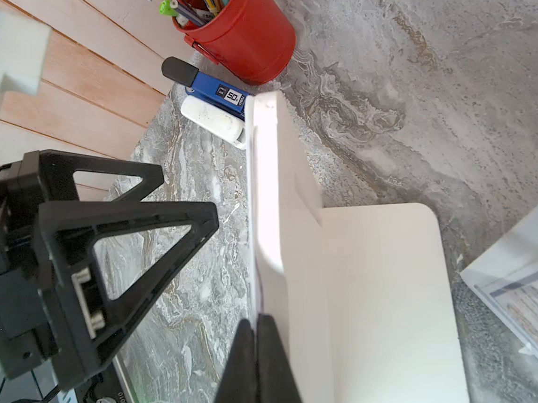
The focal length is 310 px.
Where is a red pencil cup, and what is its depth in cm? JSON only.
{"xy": [246, 39], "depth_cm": 33.0}
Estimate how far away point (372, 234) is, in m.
0.279
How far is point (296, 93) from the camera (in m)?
0.365
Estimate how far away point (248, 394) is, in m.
0.064
